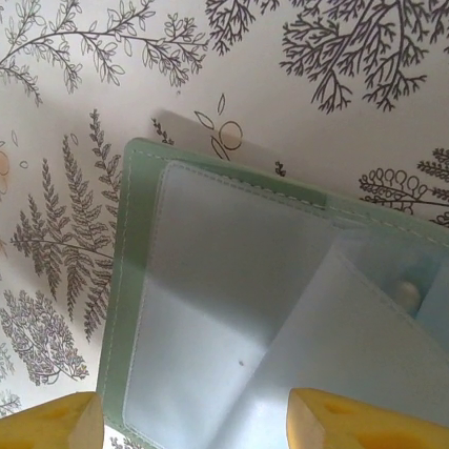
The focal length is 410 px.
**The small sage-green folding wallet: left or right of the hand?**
Right, judging by the image.

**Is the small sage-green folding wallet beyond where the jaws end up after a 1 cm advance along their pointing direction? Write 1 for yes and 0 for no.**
1

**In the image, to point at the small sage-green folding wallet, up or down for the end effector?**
The answer is up.

